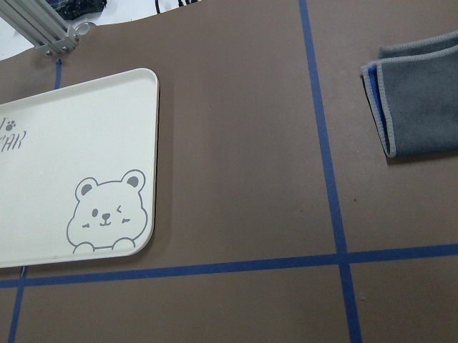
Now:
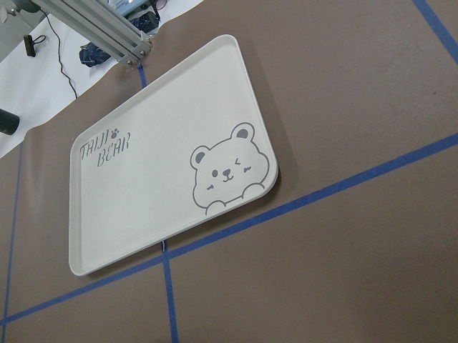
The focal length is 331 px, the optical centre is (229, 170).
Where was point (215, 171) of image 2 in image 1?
[95, 211]
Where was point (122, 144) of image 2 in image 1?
[15, 142]
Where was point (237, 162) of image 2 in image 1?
[118, 209]
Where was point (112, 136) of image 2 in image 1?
[7, 128]
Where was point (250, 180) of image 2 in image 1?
[124, 233]
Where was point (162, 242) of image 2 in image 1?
[23, 267]
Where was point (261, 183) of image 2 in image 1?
[133, 240]
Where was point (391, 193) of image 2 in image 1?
[237, 292]
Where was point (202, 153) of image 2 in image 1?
[90, 187]
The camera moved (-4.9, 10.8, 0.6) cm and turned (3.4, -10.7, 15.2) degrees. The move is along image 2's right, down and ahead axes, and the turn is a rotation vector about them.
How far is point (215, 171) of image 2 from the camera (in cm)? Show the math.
Same point in image 1: (95, 211)
Lens distortion: small
With the camera's turn undone = (95, 211) rotated by (-3.4, 10.7, -15.2) degrees = (178, 253)
Disparity in y = 253 - 171 = 82 px
Pixels from centre = 253 - 170 = 83 px
Depth = (focal length * move down - pixels from centre * move ahead) / disparity = (331 * 10.8 - 83 * 0.6) / 82 = (3574.8 - 49.8) / 82 = 3525 / 82 = 43.0 cm
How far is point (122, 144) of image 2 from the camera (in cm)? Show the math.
Same point in image 1: (15, 142)
Lens distortion: small
With the camera's turn undone = (15, 142) rotated by (-3.4, 10.7, -15.2) degrees = (96, 207)
Disparity in y = 207 - 144 = 63 px
Pixels from centre = 207 - 170 = 37 px
Depth = (focal length * move down - pixels from centre * move ahead) / disparity = (331 * 10.8 - 37 * 0.6) / 63 = (3574.8 - 22.2) / 63 = 3552.6 / 63 = 56.4 cm
